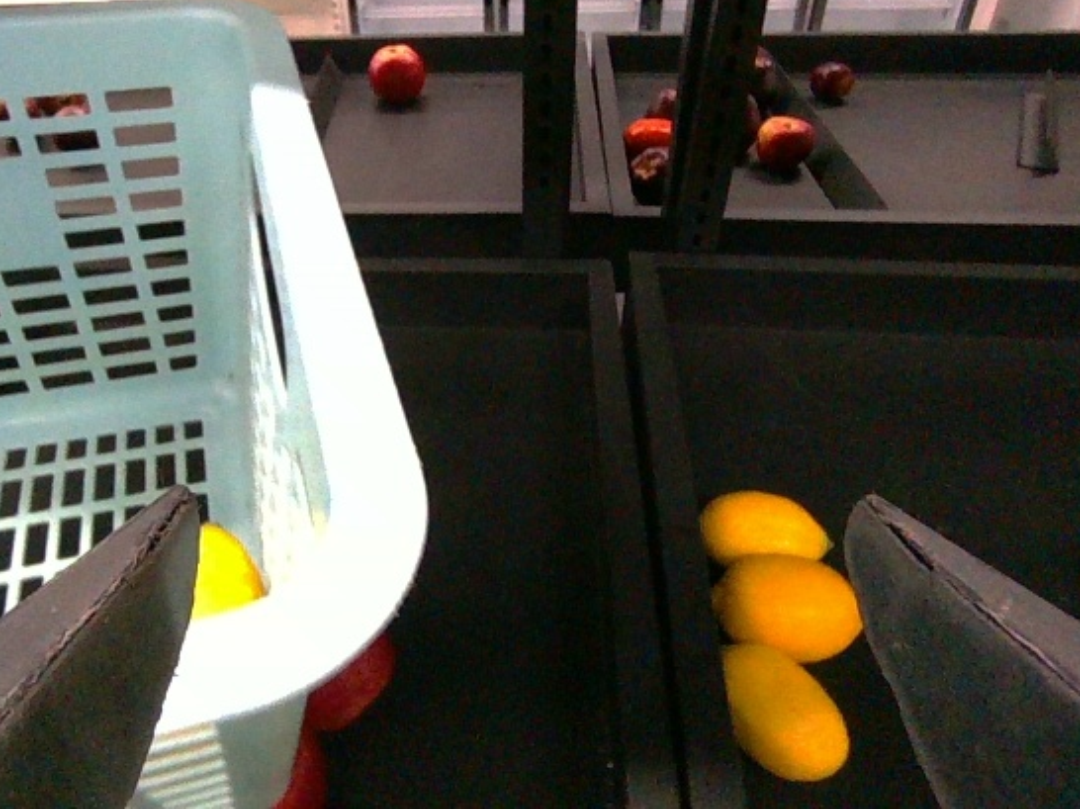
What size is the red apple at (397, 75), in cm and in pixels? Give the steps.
Physical size ≈ 10.7 cm
Edges: (397, 44), (397, 103)
Size in pixels = 103 − 44 = 59 px
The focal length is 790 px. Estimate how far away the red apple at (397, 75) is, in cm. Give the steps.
Distance from the camera = focal length × physical size ÷ size in pixels = 790 × 10.7 ÷ 59 = 143.3 cm
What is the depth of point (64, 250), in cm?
33.5
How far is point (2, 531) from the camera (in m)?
0.351
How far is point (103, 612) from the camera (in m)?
0.076
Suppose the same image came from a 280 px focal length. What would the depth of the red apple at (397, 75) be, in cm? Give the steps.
Distance from the camera = focal length × physical size ÷ size in pixels = 280 × 10.7 ÷ 59 = 50.8 cm
